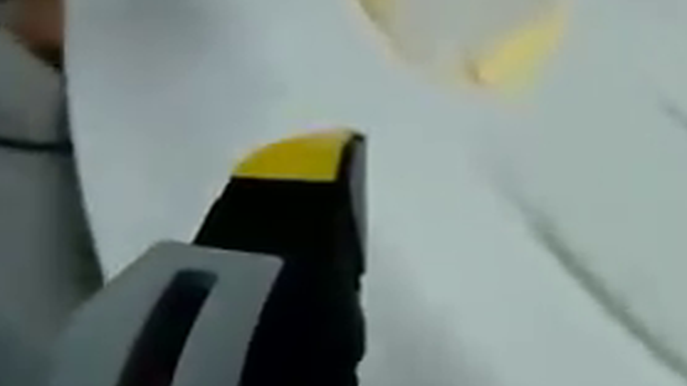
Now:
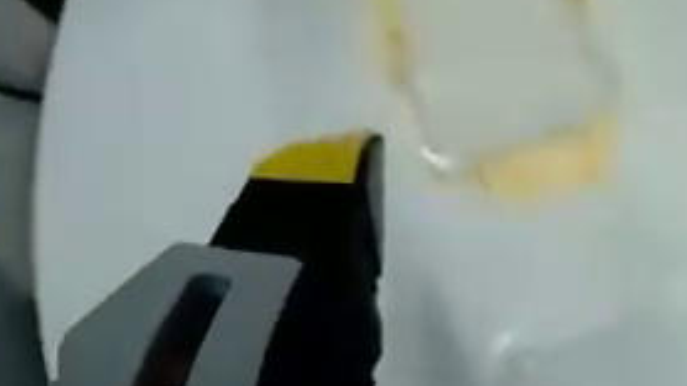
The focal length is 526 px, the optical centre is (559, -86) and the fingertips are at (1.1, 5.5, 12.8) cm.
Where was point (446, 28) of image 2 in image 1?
out of view
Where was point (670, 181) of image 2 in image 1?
[618, 51]
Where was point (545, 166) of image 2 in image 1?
[516, 55]
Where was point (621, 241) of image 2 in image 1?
[598, 101]
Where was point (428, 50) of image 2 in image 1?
out of view
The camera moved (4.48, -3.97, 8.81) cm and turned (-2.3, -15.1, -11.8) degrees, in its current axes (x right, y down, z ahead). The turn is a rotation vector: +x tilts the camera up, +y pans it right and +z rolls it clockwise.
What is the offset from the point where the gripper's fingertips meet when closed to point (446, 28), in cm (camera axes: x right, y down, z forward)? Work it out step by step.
Match in image 1: out of view, so can't triangulate
Estimated depth ≈ 27.2 cm
Right of the camera ≈ -6.1 cm
Down from the camera ≈ 6.1 cm
Offset = (right, down, depth) - fingertips = (-6.1, 6.1, 27.2) - (1.1, 5.5, 12.8) = (-7.2, 0.6, 14.4) cm
Is that point where the fingertips would close? no
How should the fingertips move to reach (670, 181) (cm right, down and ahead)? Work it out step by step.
Match in image 1: (618, 51)
Lens distortion: too large to triangulate
Estimated depth ≈ 21.6 cm
Right of the camera ≈ 5.1 cm
Down from the camera ≈ 12.3 cm
Offset = (right, down, depth) - fingertips = (5.1, 12.3, 21.6) - (1.1, 5.5, 12.8) = (4.0, 6.8, 8.8) cm
Is that point where the fingertips would close? no
